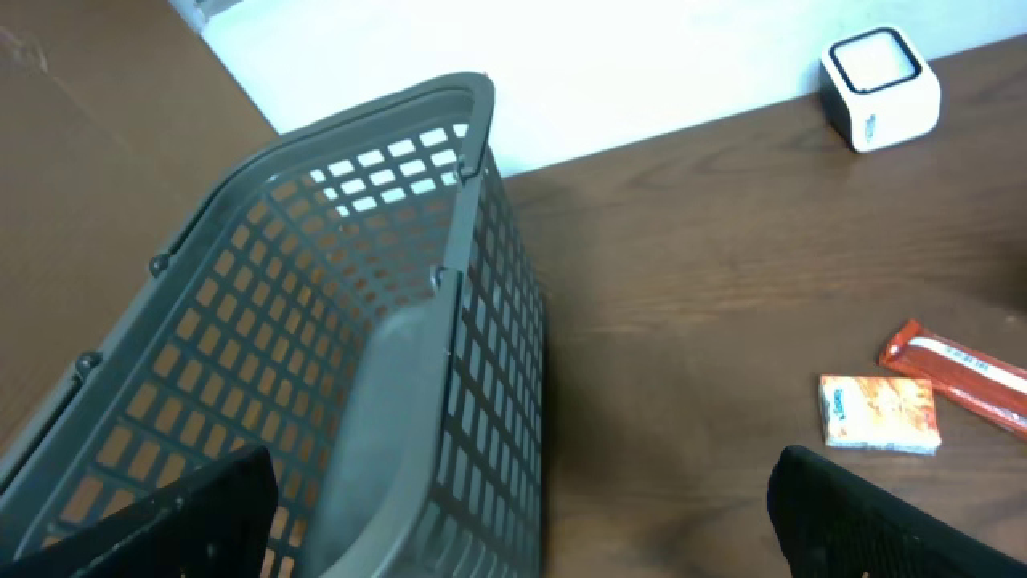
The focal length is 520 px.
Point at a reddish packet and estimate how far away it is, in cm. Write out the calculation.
Location: (974, 379)
Opposite edges: (952, 399), (976, 352)
Span in pixels = √((976 − 952)² + (399 − 352)²) = 53 px
True span ≈ 4.0 cm
Depth = focal length × true span / span in pixels = 520 × 4.0 / 53 = 39.2 cm
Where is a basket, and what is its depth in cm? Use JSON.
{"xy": [326, 336], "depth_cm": 58.4}
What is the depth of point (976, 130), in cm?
55.4
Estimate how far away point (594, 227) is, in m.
0.679
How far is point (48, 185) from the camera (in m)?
0.485
